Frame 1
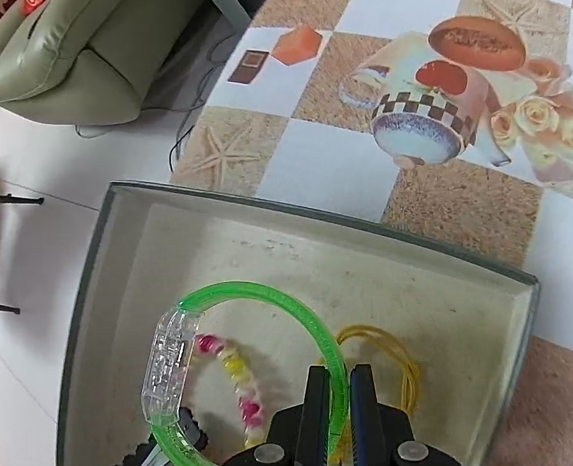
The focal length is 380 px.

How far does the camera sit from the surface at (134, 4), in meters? 0.721
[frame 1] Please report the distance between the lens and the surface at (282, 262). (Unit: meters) 0.181
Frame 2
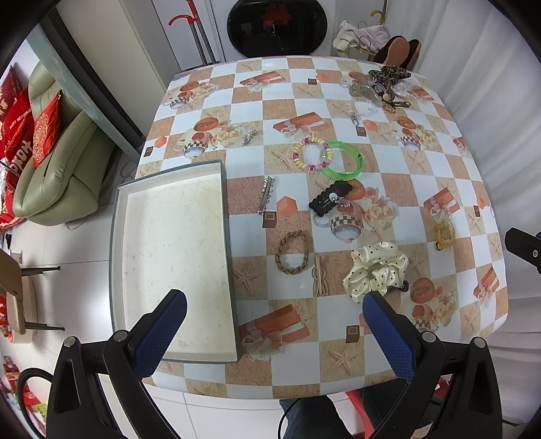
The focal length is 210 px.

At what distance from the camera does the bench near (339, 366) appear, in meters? 0.202
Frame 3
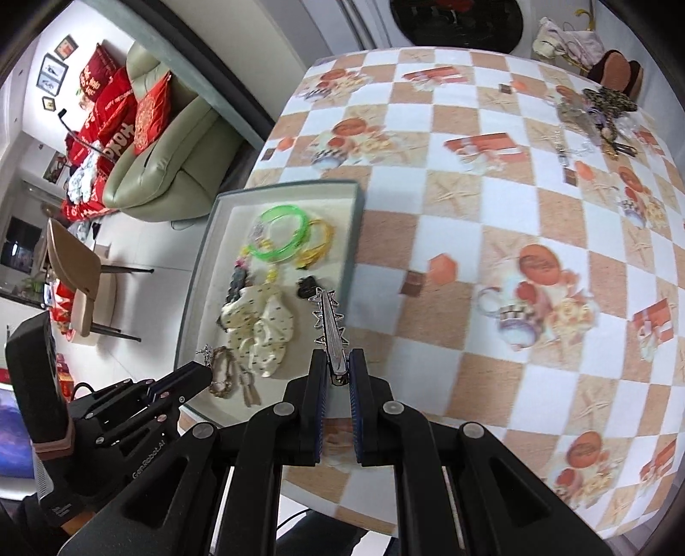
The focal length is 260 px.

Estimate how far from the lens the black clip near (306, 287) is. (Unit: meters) 0.267
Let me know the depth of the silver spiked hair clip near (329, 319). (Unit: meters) 0.134
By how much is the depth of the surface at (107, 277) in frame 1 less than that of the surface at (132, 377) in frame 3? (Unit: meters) 1.074
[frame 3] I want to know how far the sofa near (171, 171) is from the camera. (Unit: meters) 0.741
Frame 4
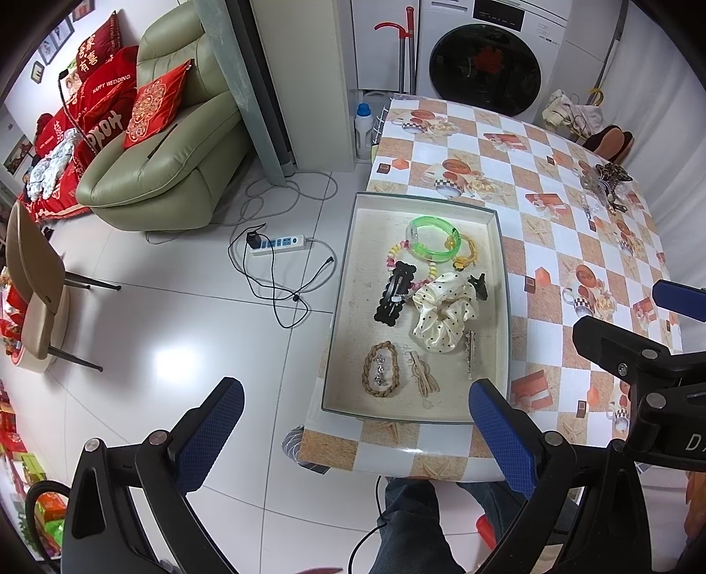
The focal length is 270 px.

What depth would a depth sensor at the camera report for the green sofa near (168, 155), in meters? 0.610
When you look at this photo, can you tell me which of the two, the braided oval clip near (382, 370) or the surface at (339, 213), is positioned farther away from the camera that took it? surface at (339, 213)
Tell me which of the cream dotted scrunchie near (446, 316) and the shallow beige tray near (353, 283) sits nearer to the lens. cream dotted scrunchie
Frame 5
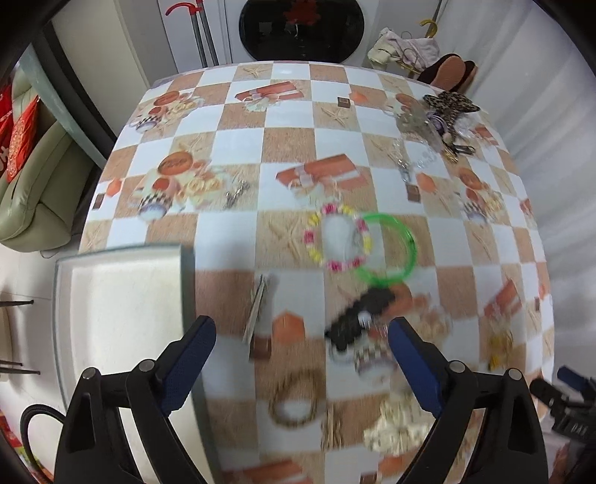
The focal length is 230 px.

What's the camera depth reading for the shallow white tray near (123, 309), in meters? 0.207
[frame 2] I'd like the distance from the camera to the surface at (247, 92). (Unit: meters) 0.367
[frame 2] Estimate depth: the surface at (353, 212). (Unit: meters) 0.269
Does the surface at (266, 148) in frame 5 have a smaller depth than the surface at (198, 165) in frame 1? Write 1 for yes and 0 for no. 0
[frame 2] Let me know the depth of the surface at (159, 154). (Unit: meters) 0.335
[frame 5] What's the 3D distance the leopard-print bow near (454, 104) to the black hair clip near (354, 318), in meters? 0.435
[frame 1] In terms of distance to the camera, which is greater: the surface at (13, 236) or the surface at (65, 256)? surface at (13, 236)
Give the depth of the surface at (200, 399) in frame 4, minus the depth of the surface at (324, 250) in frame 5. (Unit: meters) 0.618
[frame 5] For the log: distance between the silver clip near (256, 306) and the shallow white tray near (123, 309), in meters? 0.168
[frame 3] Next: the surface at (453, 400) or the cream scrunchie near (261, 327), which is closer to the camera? surface at (453, 400)
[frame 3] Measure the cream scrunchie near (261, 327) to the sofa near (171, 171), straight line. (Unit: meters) 0.849
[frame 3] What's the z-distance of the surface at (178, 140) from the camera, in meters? 0.704
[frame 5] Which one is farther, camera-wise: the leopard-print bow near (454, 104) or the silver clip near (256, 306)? leopard-print bow
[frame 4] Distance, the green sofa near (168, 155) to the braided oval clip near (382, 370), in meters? 0.874
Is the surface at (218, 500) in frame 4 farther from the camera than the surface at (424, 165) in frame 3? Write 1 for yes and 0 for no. 1
